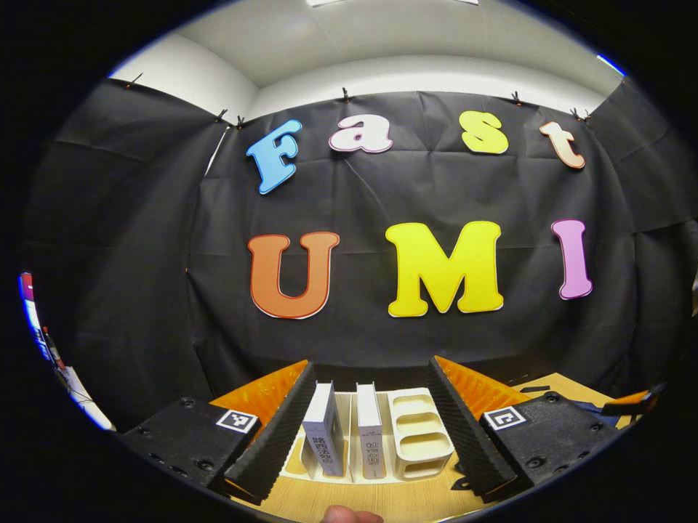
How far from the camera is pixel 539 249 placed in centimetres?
51.4

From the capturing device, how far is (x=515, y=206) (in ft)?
1.834

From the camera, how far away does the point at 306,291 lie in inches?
26.21

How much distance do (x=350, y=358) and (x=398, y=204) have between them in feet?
1.753

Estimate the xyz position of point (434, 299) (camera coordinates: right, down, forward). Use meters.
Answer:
(0.234, 0.120, 0.594)

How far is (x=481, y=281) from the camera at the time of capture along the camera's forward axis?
57.5cm

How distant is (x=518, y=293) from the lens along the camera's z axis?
541 mm

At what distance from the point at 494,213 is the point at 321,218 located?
53.3cm

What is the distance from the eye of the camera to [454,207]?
2.036ft

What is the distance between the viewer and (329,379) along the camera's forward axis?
0.608 meters

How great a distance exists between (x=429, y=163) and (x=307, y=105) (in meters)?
0.605

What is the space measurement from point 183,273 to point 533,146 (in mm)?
1356

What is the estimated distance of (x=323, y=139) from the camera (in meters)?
0.717

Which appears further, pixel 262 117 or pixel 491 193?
pixel 262 117

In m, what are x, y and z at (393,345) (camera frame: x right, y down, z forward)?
(0.120, 0.267, 0.593)

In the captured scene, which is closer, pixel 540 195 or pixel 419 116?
pixel 540 195

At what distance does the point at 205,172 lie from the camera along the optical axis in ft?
2.392

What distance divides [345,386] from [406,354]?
221mm

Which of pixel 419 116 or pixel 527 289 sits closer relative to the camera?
pixel 527 289

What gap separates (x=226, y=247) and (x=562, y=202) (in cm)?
112.9

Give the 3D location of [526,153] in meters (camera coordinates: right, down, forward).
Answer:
(0.610, -0.447, 0.546)
